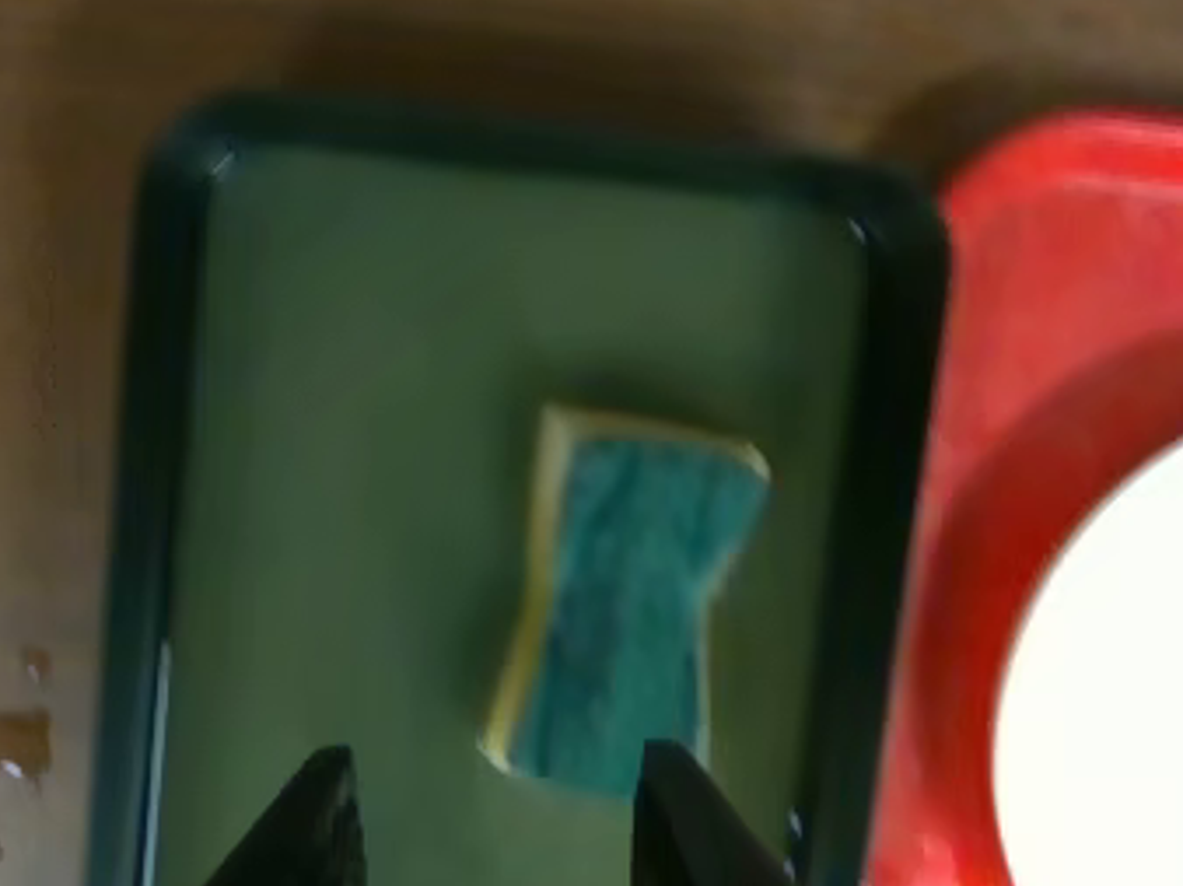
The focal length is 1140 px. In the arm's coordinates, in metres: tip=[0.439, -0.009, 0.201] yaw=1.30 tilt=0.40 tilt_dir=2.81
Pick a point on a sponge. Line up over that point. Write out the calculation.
Sponge: at (649, 485)
Where the gripper would land: (485, 490)
Error right in the picture ≈ 0.039 m
Error up in the picture ≈ 0.006 m
Picture right, in the arm's axes = (cos(yaw), sin(yaw)) = (cos(1.30), sin(1.30)) = (0.267, 0.964)
Picture up, in the arm's axes = (-sin(yaw), cos(yaw)) = (-0.964, 0.267)
Move = error right × picture right + error up × picture up = 0.039 × (0.267, 0.964) + 0.006 × (-0.964, 0.267) = (0.005, 0.039) m
Goal = tip + move = (0.439, -0.009) + (0.005, 0.039) = (0.444, 0.030) m
Distance to move = √(0.005² + 0.039²) = 0.039 m
Already lined up (within 0.02 m)? 0.039 ≥ 0.02, so no
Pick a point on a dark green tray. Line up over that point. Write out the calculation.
Dark green tray: at (414, 271)
Where the gripper would land: (485, 490)
Error right in the picture ≈ -0.019 m
Error up in the picture ≈ 0.057 m
Picture right, in the arm's axes = (cos(yaw), sin(yaw)) = (cos(1.30), sin(1.30)) = (0.267, 0.964)
Picture up, in the arm's axes = (-sin(yaw), cos(yaw)) = (-0.964, 0.267)
Move = error right × picture right + error up × picture up = -0.019 × (0.267, 0.964) + 0.057 × (-0.964, 0.267) = (-0.060, -0.003) m
Goal = tip + move = (0.439, -0.009) + (-0.060, -0.003) = (0.379, -0.012) m
Distance to move = √((-0.060)² + (-0.003)²) = 0.060 m
Already lined up (within 0.02 m)? 0.060 ≥ 0.02, so no
